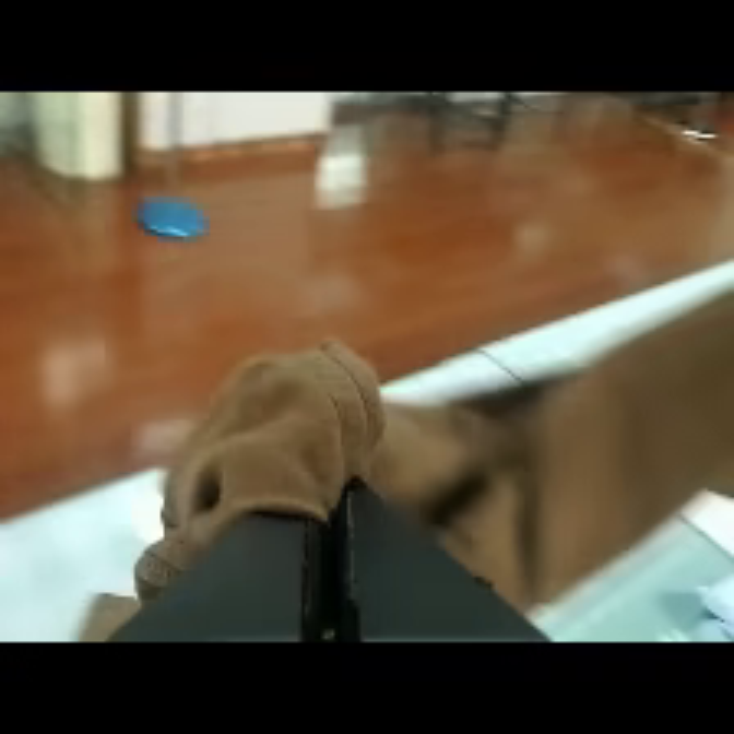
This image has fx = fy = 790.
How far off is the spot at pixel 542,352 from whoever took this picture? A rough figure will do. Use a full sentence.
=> From the viewpoint of this photo, the spot at pixel 542,352 is 1.22m away.
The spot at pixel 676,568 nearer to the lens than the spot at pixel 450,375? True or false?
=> true
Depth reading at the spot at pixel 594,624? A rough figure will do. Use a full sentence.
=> The spot at pixel 594,624 sits 0.85m from the camera.
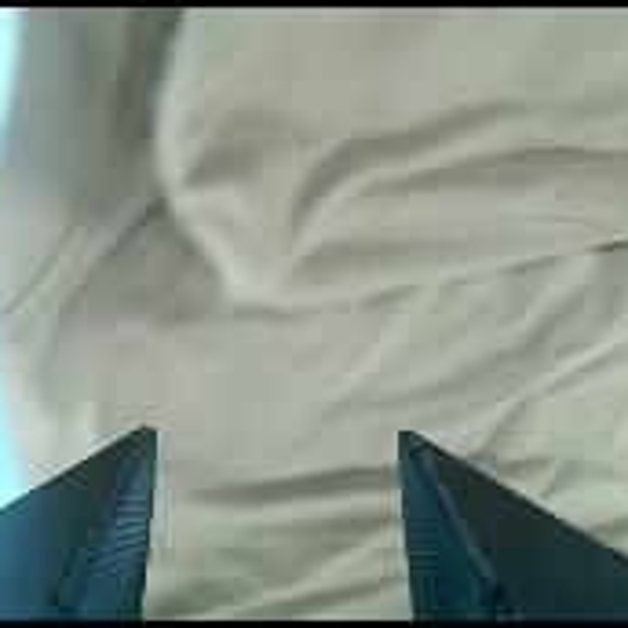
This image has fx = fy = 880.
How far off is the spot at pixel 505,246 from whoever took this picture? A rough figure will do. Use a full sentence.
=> From the viewpoint of this photo, the spot at pixel 505,246 is 0.30m away.
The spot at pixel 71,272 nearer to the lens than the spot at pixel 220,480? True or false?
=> true
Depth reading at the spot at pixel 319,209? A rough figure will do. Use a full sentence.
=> The spot at pixel 319,209 sits 0.27m from the camera.
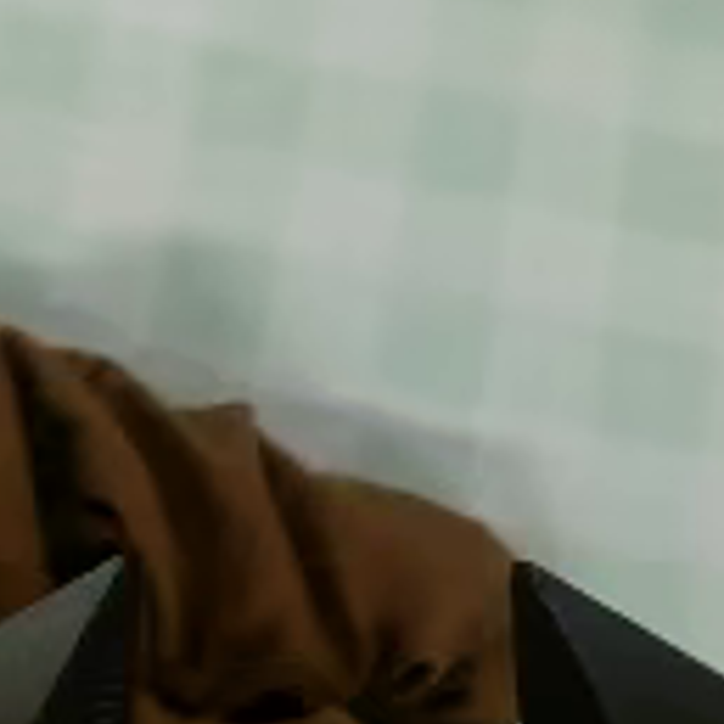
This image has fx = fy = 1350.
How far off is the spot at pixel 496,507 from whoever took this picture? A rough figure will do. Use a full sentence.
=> From the viewpoint of this photo, the spot at pixel 496,507 is 0.46m away.
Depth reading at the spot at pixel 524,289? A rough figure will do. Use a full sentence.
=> The spot at pixel 524,289 sits 0.48m from the camera.
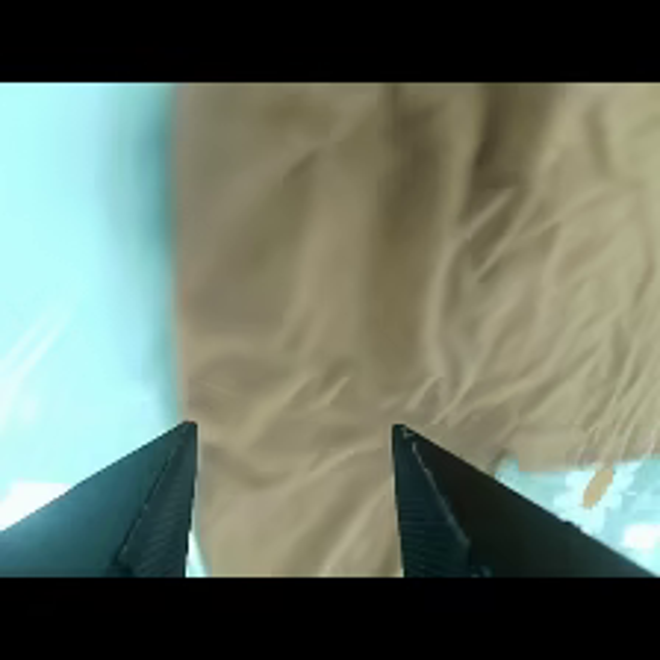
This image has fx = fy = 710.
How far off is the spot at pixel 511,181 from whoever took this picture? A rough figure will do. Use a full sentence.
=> From the viewpoint of this photo, the spot at pixel 511,181 is 0.32m away.
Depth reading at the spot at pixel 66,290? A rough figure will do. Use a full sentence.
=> The spot at pixel 66,290 sits 0.22m from the camera.
